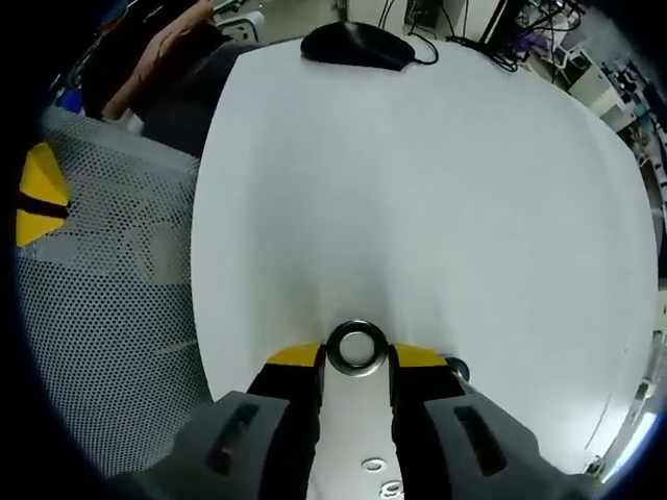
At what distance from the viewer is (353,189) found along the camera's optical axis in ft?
0.45

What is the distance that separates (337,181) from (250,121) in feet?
0.32

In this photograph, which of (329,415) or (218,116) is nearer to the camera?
(329,415)

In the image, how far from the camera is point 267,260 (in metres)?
0.13

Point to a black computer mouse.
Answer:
[357,46]

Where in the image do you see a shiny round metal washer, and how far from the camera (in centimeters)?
[356,348], 12.3 centimeters

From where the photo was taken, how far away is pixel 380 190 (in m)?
0.14

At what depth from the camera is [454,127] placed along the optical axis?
14.3 centimetres

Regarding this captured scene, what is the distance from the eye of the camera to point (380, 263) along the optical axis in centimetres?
13.0

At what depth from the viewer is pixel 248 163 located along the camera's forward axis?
0.467 feet

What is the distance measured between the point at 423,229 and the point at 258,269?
0.11m

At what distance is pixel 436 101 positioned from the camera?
0.15m

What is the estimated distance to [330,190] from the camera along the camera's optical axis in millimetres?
137

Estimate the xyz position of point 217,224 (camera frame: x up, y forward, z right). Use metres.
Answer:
(0.018, 0.137, -0.091)

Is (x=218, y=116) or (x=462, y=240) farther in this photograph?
(x=218, y=116)

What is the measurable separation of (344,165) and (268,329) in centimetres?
11.8

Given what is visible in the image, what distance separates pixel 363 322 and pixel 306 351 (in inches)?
1.60

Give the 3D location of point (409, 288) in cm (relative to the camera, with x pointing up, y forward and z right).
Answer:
(-2.3, 12.8, 3.8)

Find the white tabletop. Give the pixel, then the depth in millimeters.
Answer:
[438, 188], 136 millimeters

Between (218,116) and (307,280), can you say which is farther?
(218,116)
